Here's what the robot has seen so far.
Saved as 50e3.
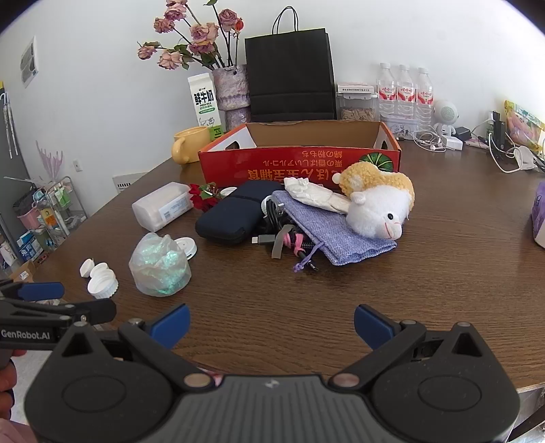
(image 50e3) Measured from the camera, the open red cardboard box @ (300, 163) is 14.5 inches away.
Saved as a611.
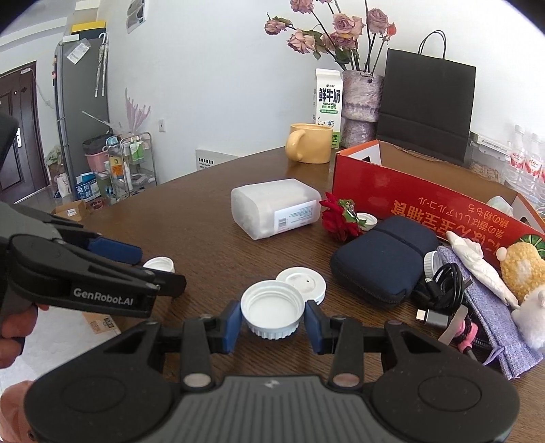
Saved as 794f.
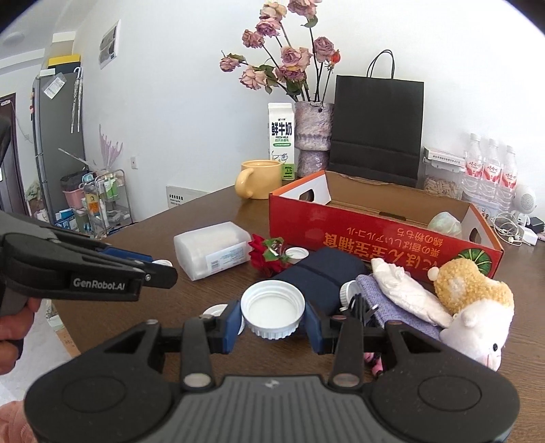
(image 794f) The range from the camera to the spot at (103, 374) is 1.9 inches.
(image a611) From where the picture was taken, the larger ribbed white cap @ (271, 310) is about 5.6 inches away.
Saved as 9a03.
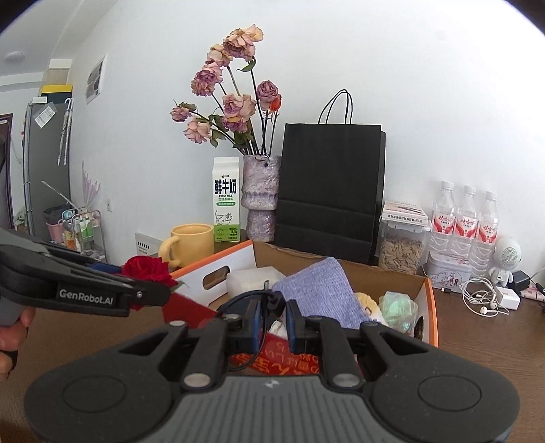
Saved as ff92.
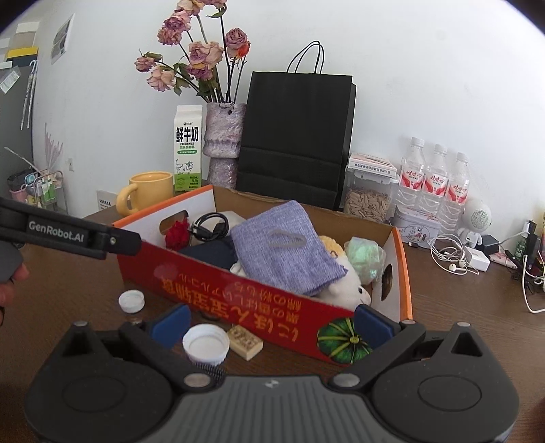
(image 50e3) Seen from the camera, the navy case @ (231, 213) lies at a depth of 12.0 inches.
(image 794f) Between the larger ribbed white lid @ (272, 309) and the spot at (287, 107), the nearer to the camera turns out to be the larger ribbed white lid @ (272, 309).
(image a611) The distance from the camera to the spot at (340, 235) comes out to 9.9 inches.
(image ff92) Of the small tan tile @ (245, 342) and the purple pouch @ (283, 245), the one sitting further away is the purple pouch.
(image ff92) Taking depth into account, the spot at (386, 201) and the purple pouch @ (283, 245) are 13.2 inches apart.
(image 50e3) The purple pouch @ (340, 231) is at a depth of 10.3 inches.
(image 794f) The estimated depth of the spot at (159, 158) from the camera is 50.8 inches.
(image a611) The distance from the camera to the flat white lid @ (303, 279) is 8.0 inches.
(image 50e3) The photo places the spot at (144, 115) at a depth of 36.9 inches.
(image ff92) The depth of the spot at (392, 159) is 21.9 inches.
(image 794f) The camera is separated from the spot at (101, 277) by 3.8 inches.
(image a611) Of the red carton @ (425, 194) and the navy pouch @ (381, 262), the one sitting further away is the red carton.
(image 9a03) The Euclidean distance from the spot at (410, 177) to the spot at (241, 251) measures 17.9 inches.
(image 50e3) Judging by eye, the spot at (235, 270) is 10.5 inches from the camera.
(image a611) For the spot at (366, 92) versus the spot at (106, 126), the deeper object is the spot at (106, 126).
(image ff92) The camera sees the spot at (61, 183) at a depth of 49.9 inches.
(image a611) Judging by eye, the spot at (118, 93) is 65.1 inches from the camera.
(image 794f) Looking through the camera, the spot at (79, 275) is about 3.4 inches away.
